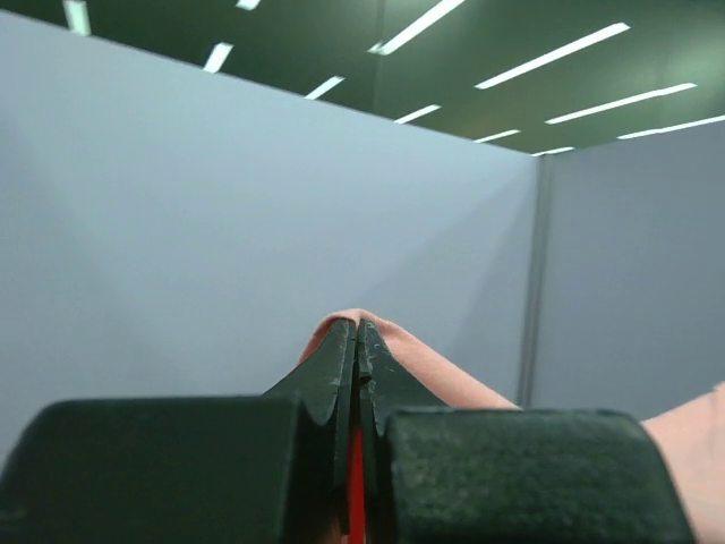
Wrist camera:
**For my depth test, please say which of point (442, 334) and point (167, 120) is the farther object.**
point (442, 334)

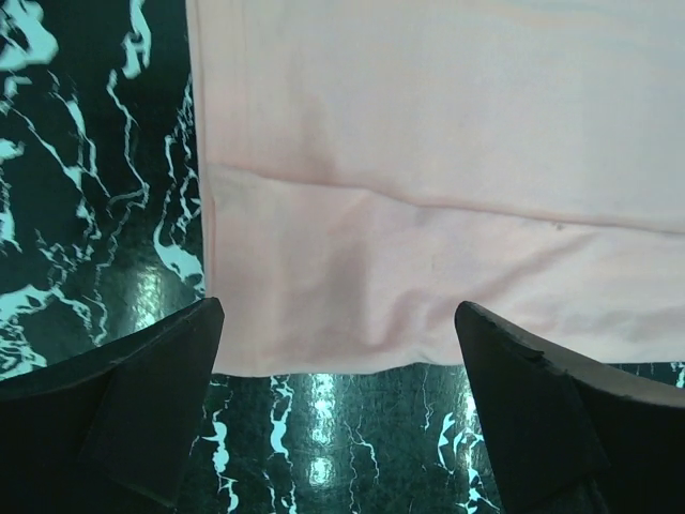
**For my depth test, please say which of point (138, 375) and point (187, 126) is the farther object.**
point (187, 126)

